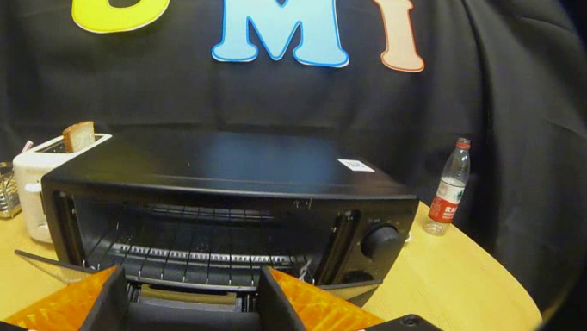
Point to the bread slice.
(78, 136)

Locate a control knob with one point.
(380, 241)

What distance is the surface at (267, 11) from the camera at? Use a full sentence.
By my estimate, the surface at (267, 11) is 63.6 cm from the camera.

How far is the surface at (261, 37) from me, looking through this camera? Use a full sentence.
From where the picture was taken, the surface at (261, 37) is about 64.9 cm away.

